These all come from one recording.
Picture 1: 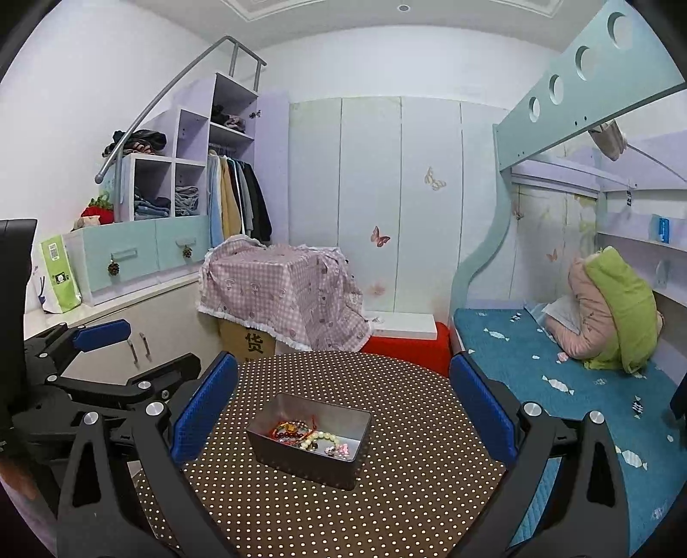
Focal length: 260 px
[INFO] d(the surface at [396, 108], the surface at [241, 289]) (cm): 143
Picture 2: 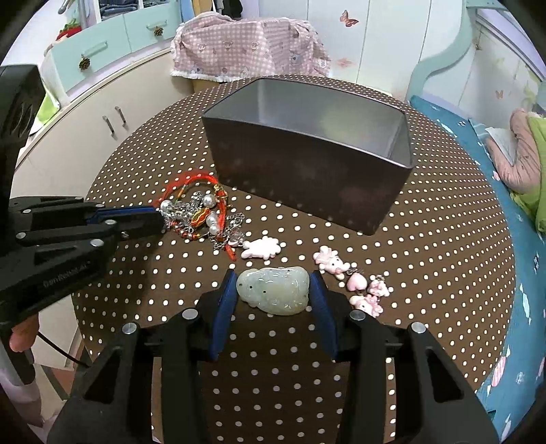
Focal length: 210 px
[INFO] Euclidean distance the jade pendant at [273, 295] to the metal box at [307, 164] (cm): 8
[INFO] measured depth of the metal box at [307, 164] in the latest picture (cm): 12
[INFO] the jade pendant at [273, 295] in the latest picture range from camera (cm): 11
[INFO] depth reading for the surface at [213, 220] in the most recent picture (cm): 15
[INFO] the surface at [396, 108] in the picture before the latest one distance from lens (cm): 143
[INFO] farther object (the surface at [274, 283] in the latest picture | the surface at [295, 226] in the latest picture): surface at [295, 226] in the latest picture
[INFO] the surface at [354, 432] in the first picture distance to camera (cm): 34
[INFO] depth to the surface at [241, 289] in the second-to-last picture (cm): 115
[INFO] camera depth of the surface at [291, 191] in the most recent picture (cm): 15
